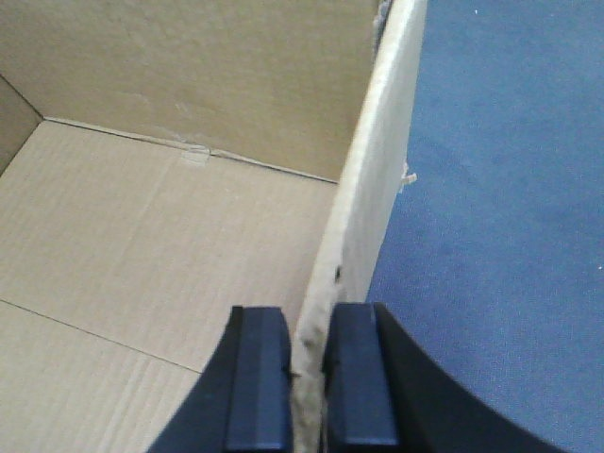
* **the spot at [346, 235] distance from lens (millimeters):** 117
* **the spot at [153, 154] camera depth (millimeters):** 360
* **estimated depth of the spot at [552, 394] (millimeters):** 400
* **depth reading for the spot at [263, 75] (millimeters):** 257
